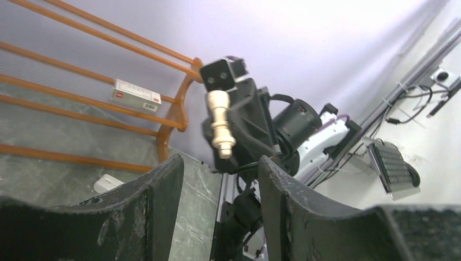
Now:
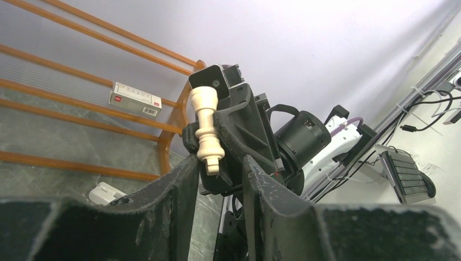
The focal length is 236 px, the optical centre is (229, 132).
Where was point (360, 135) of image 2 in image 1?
[348, 129]
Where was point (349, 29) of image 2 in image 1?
[338, 28]
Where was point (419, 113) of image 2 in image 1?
[403, 107]
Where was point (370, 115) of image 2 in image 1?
[358, 109]
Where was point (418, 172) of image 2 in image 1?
[403, 163]
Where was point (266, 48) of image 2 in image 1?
[259, 46]
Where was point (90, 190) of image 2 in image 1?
[94, 181]
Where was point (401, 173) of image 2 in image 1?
[387, 163]
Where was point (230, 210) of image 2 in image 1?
[228, 201]
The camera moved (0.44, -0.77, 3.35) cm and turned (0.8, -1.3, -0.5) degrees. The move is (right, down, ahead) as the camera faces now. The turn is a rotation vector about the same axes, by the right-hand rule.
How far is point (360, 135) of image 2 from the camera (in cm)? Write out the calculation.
In image 1: (348, 129)
Lens distortion: small
Corrected for the turn = (348, 129) rotated by (-0.8, 1.3, 0.5) degrees = (355, 133)
Shift in x = 355 - 360 = -5 px, too small to triangulate
Depth ~ 42.8 cm
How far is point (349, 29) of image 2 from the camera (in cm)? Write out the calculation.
In image 1: (338, 28)
Lens distortion: small
Corrected for the turn = (338, 28) rotated by (-0.8, 1.3, 0.5) degrees = (345, 32)
Shift in x = 345 - 349 = -4 px, too small to triangulate
Depth ~ 63.4 cm
